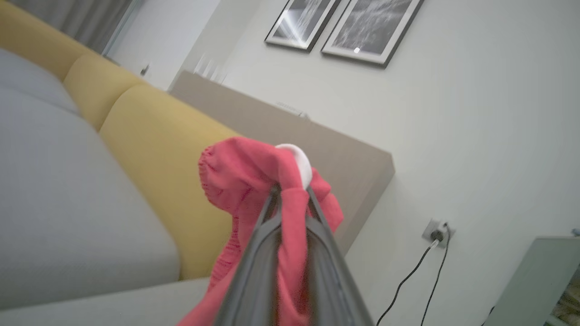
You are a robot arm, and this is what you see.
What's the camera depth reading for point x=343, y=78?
1.2 m
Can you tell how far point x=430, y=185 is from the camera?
0.9 m
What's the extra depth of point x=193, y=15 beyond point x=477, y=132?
0.8 m
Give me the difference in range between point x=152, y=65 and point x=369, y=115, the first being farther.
0.6 m
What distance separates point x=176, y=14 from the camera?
1.8 m
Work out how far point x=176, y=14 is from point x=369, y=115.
1.8 m
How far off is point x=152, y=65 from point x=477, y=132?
2.2 m
